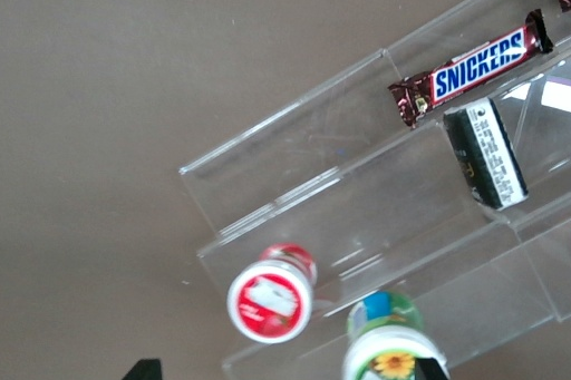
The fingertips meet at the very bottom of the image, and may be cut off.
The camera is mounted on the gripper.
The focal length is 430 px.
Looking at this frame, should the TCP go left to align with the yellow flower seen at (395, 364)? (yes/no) no
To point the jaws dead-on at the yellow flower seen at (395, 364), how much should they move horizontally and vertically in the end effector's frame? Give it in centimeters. right 5.0 centimeters and down 3.3 centimeters
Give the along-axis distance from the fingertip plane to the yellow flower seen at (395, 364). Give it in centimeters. roughly 6.3 centimeters
